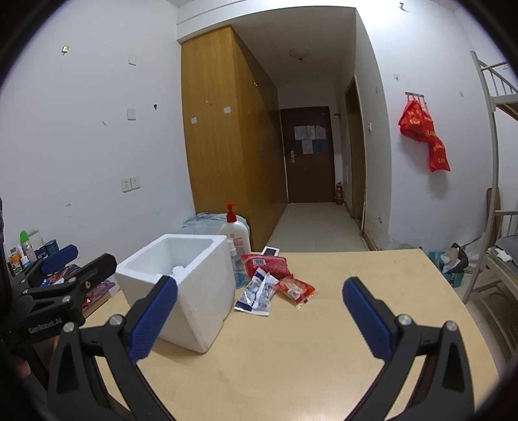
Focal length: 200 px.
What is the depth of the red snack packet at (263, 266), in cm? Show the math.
True span ≈ 10.8 cm
Opposite edges: (245, 266), (287, 267)
Span in pixels = √((287 − 245)² + (267 − 266)²) = 42 px
Depth = focal length × true span ÷ span in pixels = 200 × 10.8 ÷ 42 = 51.4 cm
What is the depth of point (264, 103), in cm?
249.5
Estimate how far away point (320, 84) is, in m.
3.295
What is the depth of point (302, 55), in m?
2.027
